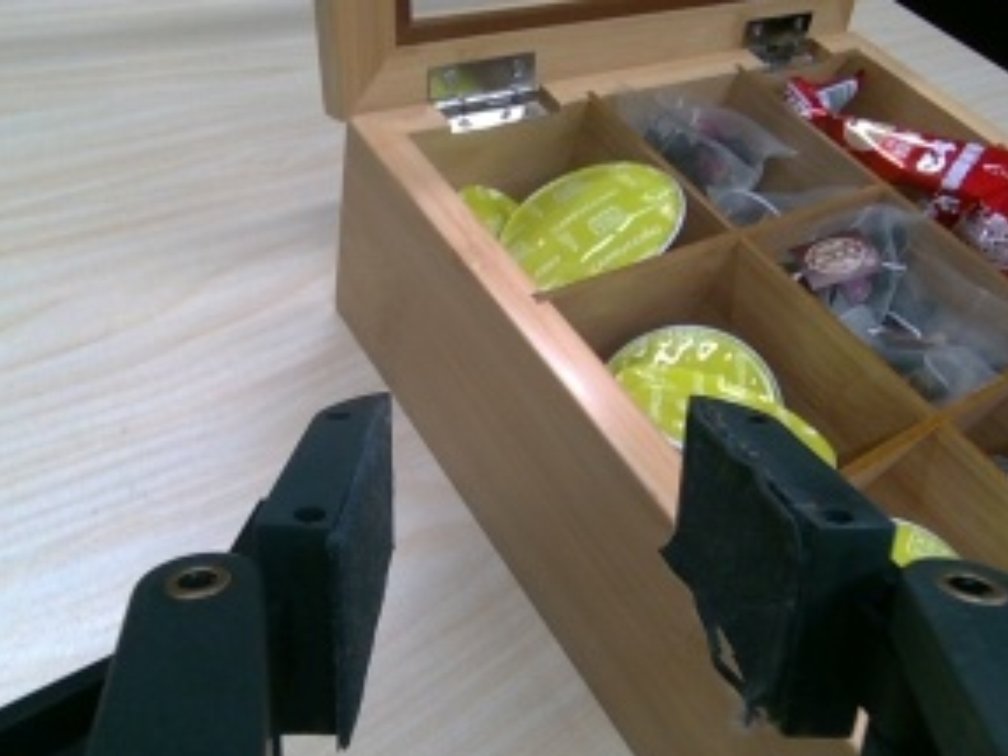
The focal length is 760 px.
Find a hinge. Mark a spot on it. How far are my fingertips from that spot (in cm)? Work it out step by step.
Where the fingertips would meet: pixel (540, 470), depth ≈ 11.4 cm
Hinge: pixel (484, 92), depth ≈ 22.8 cm
Ahead = object depth - fingertip depth = 22.8 - 11.4 = 11.4 cm
Right of the fingertips ≈ -0.7 cm
Down from the fingertips ≈ -10.6 cm
Total distance = √(ahead² + right² + down²) = √(11.4² + (-0.7)² + (-10.6)²) = 15.6 cm
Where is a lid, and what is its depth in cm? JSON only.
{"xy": [390, 40], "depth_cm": 20.5}
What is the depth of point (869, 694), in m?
0.075
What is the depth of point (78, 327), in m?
0.241
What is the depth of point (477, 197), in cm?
23.4
